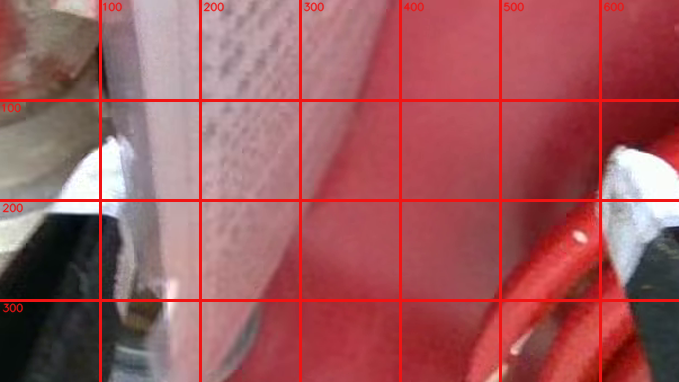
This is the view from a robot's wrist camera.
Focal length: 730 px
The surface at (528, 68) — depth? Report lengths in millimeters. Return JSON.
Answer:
{"answer_mm": 242}
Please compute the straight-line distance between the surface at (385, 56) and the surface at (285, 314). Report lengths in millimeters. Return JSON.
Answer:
{"answer_mm": 188}
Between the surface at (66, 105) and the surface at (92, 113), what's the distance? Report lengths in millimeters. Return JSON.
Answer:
{"answer_mm": 10}
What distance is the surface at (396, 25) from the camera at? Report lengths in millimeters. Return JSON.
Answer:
{"answer_mm": 248}
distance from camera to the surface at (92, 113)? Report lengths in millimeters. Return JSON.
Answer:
{"answer_mm": 246}
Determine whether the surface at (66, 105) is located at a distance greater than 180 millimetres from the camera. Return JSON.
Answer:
{"answer": true}
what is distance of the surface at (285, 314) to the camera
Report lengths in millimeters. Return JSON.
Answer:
{"answer_mm": 402}
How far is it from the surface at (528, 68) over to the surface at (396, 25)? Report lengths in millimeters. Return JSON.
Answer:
{"answer_mm": 46}
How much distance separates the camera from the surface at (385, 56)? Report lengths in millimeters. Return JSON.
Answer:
{"answer_mm": 259}
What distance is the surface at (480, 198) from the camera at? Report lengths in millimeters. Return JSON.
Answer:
{"answer_mm": 290}
